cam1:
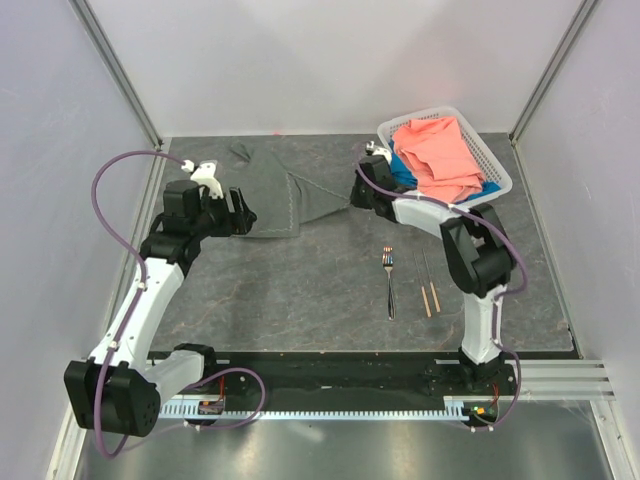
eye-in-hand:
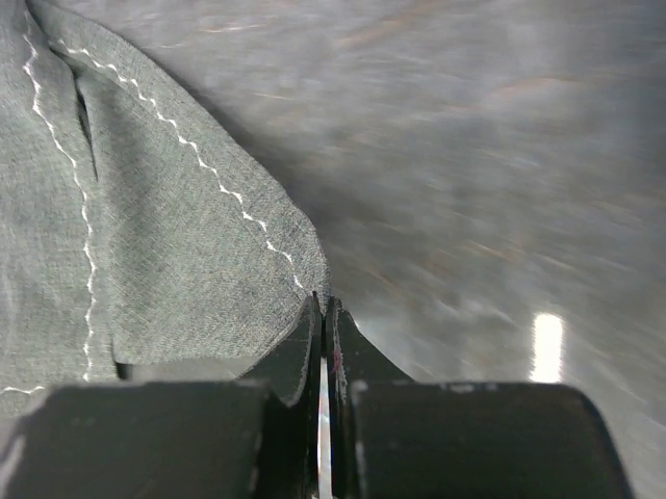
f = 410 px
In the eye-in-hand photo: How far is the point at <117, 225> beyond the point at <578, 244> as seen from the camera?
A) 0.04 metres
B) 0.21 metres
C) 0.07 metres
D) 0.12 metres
C) 0.07 metres
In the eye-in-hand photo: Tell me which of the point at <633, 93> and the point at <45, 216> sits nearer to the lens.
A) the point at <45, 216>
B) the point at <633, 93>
B) the point at <633, 93>
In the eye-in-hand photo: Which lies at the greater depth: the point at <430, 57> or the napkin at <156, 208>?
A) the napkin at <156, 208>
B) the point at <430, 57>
A) the napkin at <156, 208>
